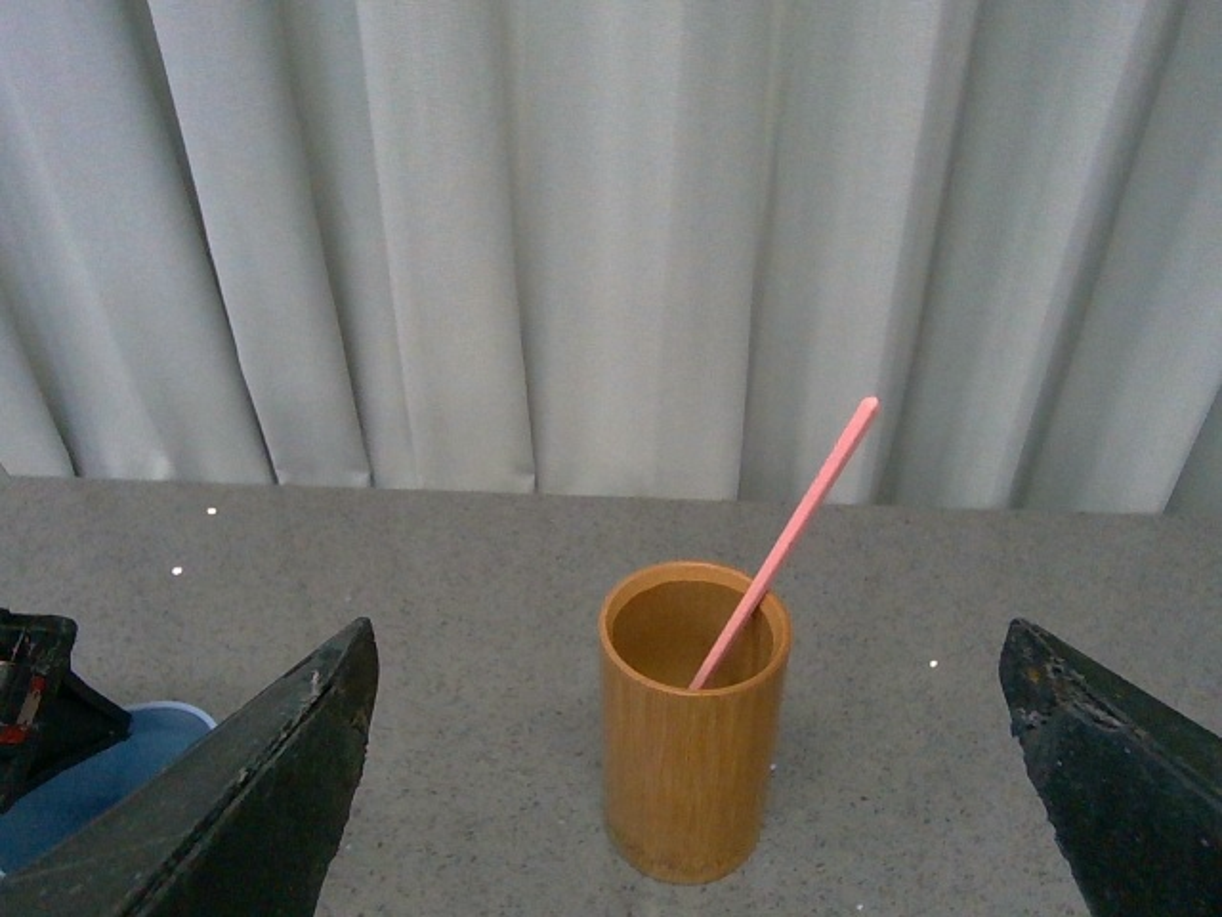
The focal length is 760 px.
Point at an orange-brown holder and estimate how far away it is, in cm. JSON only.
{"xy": [692, 747], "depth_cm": 30.3}
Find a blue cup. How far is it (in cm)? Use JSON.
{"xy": [84, 784], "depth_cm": 31.7}
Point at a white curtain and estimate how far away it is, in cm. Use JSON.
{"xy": [611, 230], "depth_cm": 53.2}
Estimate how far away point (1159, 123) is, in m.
0.516
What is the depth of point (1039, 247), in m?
0.530
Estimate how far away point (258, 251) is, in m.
0.528
